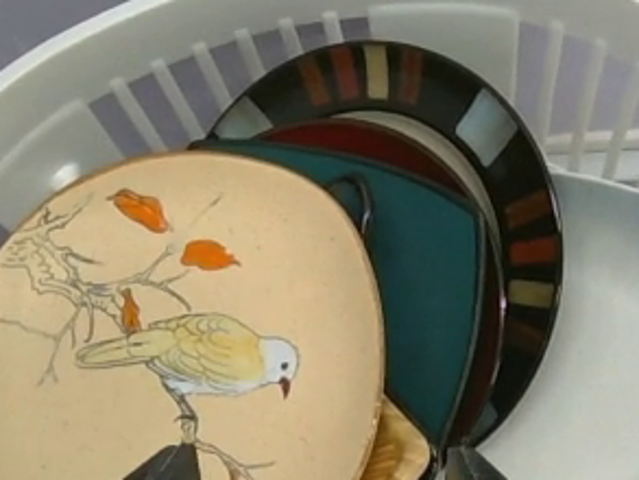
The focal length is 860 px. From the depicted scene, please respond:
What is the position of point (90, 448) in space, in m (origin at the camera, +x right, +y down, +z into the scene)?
(-0.100, 0.091, 0.368)

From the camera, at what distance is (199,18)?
425 mm

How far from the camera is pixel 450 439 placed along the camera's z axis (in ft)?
1.225

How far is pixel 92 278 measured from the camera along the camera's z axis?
1.319 ft

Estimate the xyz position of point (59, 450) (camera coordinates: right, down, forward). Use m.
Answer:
(-0.114, 0.092, 0.369)

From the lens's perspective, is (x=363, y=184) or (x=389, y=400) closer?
(x=389, y=400)

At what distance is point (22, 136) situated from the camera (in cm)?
42.7

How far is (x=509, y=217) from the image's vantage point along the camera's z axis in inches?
15.67

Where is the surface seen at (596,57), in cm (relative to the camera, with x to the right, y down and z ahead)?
(12.5, -8.1, 39.2)

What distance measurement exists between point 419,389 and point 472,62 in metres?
0.164

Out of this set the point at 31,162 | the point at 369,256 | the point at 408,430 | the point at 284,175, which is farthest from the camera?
the point at 31,162

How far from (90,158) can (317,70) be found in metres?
0.125

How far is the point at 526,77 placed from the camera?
0.420 meters

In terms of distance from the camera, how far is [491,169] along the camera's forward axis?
1.323 ft

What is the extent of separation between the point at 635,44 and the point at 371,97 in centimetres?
12.8

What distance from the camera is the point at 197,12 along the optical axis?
16.59 inches

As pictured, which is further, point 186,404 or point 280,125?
point 280,125

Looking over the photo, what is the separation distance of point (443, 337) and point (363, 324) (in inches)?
1.90

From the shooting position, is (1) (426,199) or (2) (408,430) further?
(1) (426,199)

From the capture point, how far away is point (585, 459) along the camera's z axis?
378mm

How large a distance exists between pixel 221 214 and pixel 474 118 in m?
0.126

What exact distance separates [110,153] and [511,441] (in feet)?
0.829

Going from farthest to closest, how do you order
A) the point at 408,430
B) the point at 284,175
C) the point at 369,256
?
the point at 284,175 > the point at 369,256 > the point at 408,430
